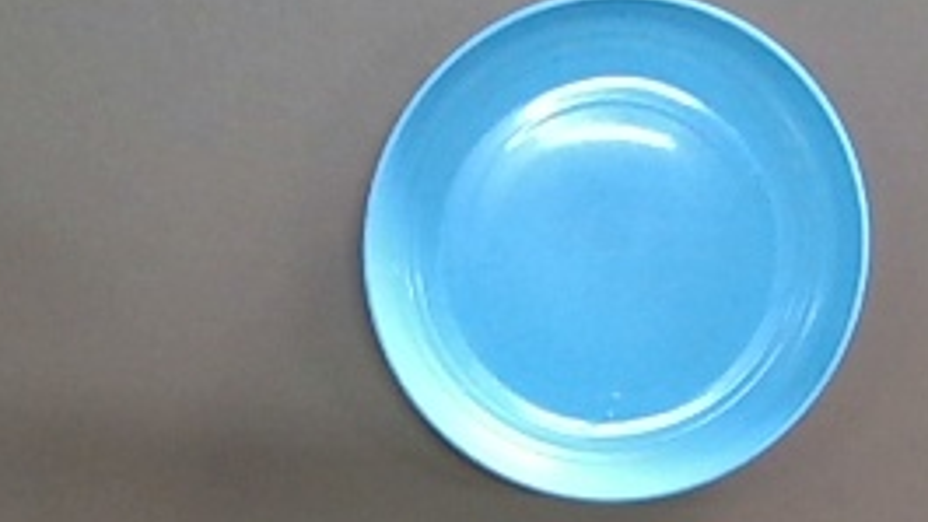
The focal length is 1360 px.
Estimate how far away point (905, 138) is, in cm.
55.5
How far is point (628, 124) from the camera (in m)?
0.54
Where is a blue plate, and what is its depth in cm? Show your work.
Position in the image: (614, 250)
Opposite edges: (365, 245), (866, 245)
Span in pixels = 866 - 365 = 501 px
Real span ~ 19.8 cm
Distance from the camera = focal length * real span / span in pixels = 1360 * 19.8 / 501 = 53.7 cm
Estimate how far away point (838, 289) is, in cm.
54.3
